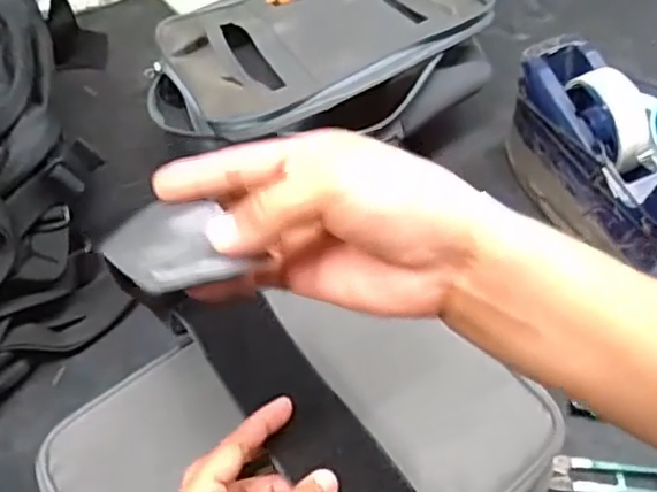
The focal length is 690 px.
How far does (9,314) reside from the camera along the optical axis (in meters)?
0.53

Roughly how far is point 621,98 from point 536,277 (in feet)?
1.00

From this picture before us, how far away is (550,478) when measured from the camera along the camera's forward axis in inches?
17.71

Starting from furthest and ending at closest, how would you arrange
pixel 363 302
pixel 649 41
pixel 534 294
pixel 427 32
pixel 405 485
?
pixel 649 41, pixel 427 32, pixel 405 485, pixel 363 302, pixel 534 294

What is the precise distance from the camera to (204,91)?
65.4 cm

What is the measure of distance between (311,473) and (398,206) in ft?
0.59

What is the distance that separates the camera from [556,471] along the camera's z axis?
17.82 inches

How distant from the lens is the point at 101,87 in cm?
76.6

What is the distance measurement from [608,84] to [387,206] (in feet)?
1.09

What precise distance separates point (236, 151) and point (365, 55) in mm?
303

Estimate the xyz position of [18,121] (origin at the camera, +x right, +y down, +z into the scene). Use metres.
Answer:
(-0.229, -0.093, 0.539)

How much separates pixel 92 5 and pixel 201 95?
0.924 ft

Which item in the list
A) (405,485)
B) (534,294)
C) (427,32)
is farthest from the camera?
(427,32)

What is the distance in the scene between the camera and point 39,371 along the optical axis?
0.56 metres

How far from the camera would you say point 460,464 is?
0.38 meters

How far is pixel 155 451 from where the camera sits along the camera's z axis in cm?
44.6

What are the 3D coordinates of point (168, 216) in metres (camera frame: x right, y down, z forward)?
(-0.069, -0.013, 0.307)

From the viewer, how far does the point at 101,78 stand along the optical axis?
777 mm

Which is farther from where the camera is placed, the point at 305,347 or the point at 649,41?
the point at 649,41

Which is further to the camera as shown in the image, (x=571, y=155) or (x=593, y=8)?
(x=593, y=8)

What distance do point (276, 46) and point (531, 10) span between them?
1.086ft

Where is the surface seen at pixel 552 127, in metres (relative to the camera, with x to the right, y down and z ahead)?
(0.177, -0.094, 0.534)

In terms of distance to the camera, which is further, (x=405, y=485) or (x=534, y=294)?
(x=405, y=485)
